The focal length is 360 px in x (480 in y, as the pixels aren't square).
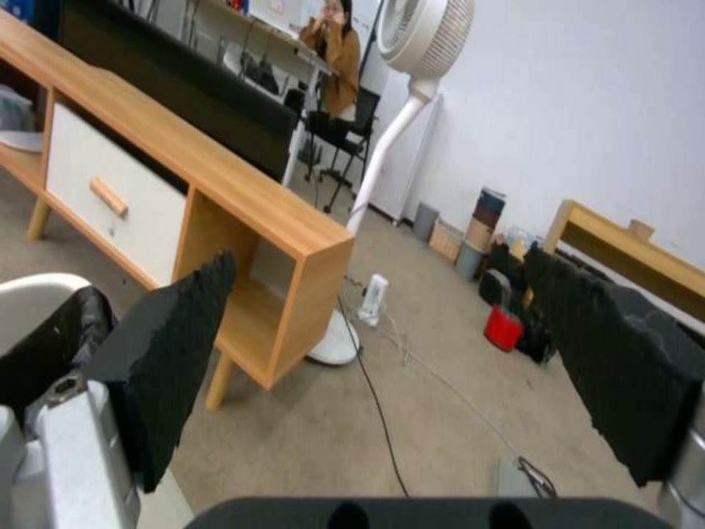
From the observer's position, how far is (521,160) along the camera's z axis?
11.620 ft

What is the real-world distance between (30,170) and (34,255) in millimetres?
181

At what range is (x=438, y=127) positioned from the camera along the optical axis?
12.343ft

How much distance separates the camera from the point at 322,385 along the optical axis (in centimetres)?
114.2

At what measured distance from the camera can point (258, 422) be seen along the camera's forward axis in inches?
36.06

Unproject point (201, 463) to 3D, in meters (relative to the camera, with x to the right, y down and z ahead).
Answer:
(-0.324, 0.320, 0.761)

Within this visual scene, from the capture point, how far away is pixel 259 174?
3.490 feet

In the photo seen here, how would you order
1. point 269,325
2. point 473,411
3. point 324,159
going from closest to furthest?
point 269,325 → point 473,411 → point 324,159

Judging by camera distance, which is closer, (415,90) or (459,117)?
(415,90)

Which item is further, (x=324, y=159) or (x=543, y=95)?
(x=324, y=159)

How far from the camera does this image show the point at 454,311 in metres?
2.337

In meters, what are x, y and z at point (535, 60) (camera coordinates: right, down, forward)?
(1.744, -1.458, 3.397)

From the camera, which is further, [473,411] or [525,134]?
[525,134]

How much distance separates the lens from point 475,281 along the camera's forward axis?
126.68 inches

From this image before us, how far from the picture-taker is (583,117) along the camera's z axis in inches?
130.87

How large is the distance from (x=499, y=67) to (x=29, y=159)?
3.641 metres

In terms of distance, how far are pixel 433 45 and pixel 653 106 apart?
10.727ft

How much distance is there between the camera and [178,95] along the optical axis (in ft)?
3.917

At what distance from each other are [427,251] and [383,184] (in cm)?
71.9

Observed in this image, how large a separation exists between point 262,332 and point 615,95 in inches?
145.88

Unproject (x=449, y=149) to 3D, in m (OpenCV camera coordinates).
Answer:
(1.006, -0.902, 3.751)

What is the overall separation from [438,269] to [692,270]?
1628 millimetres

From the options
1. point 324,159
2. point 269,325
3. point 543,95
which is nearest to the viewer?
point 269,325
